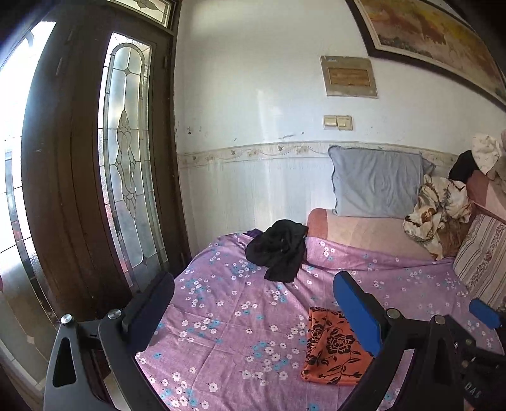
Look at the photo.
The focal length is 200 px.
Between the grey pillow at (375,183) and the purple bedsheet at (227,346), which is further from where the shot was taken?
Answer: grey pillow
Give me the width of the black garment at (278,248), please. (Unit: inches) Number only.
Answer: 10.0
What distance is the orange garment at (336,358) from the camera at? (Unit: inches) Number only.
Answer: 13.0
